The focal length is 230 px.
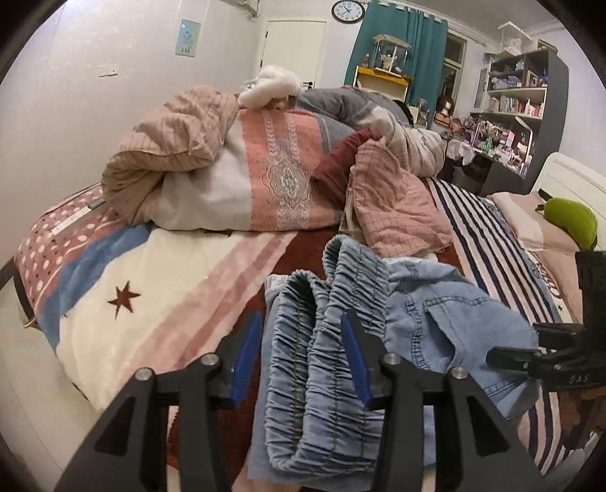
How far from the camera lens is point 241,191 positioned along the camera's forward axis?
1.132ft

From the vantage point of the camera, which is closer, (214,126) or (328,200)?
(214,126)

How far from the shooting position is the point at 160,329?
8.09 inches

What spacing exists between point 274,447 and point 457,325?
176 millimetres

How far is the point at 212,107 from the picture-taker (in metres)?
0.332

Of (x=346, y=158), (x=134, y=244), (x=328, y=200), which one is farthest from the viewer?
(x=328, y=200)

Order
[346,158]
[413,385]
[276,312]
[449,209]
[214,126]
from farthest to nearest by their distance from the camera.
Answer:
[449,209] > [346,158] > [214,126] > [276,312] > [413,385]

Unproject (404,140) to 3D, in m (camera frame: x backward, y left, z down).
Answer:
(-0.607, -0.320, -0.355)

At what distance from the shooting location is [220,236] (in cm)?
34.9

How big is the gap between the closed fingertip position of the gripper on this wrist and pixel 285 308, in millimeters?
25

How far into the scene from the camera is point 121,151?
0.842ft

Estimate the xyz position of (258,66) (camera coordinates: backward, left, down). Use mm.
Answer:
(-2411, 590, -2628)

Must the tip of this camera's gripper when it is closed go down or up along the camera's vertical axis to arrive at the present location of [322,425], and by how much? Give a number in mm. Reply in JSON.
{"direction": "down", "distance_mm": 46}

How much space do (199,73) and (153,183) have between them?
7.701ft

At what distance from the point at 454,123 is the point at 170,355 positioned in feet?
10.608

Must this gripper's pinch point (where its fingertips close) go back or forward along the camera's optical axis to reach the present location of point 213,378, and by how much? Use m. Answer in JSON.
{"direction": "back", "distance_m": 0.062}

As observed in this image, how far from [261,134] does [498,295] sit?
0.599 metres

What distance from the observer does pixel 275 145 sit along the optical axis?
382 millimetres

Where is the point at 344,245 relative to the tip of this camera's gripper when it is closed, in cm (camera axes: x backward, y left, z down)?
(-4.0, -3.2, -4.2)

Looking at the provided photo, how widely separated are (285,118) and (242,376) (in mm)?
439

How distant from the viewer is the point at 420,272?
7.77 inches

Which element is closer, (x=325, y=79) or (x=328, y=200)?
(x=328, y=200)

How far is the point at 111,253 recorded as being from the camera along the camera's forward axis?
0.852 feet

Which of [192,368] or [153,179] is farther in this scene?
[153,179]

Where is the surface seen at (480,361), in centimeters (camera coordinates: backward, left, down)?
(-13.6, -15.0, 8.9)

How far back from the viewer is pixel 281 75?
39.7 centimetres

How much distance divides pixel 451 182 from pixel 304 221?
8.148 ft
